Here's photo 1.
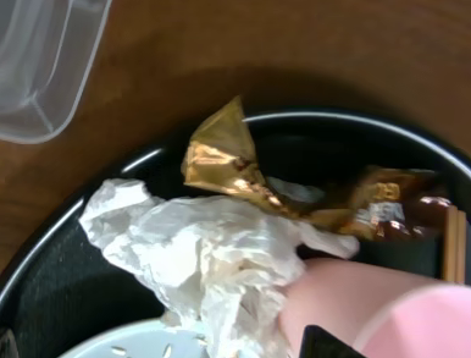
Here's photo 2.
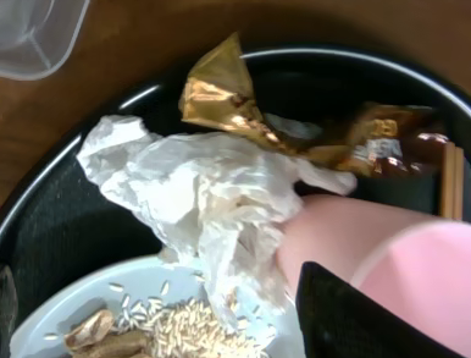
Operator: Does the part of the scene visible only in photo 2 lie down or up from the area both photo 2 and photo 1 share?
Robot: Down.
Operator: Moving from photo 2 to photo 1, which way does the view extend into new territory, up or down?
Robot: Up.
